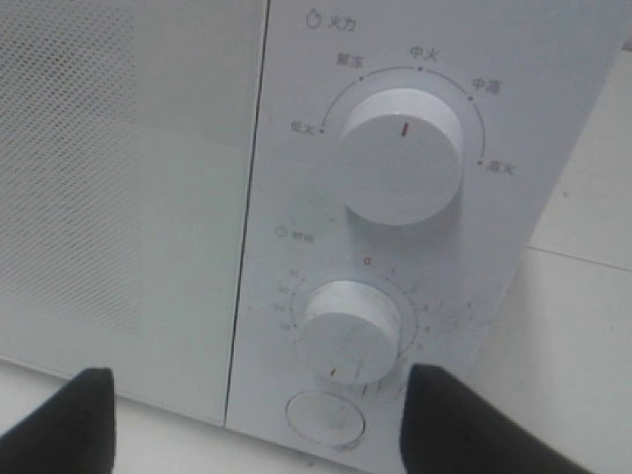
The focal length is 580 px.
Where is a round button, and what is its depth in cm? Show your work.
Position in the image: (320, 416)
Opposite edges: (288, 406), (362, 431)
Apparent size = sqrt((362 - 288)^2 + (431 - 406)^2) = 78 px
Actual size ≈ 3.5 cm
Depth = focal length * actual size / apparent size = 580 * 3.5 / 78 = 26.0 cm
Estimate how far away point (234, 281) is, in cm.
23.1
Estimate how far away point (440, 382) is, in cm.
10.7
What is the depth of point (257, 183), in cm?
20.1
